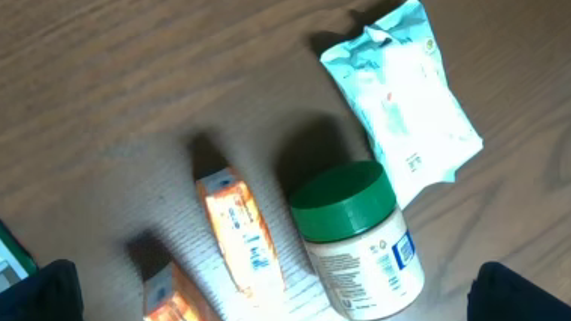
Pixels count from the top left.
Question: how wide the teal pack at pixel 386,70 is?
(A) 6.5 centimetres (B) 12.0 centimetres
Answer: A

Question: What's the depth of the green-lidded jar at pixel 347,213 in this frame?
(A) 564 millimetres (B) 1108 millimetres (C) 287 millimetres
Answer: C

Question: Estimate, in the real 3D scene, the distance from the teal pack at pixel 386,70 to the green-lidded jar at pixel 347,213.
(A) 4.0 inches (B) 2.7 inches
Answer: A

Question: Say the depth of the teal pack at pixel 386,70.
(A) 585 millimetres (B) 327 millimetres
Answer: B

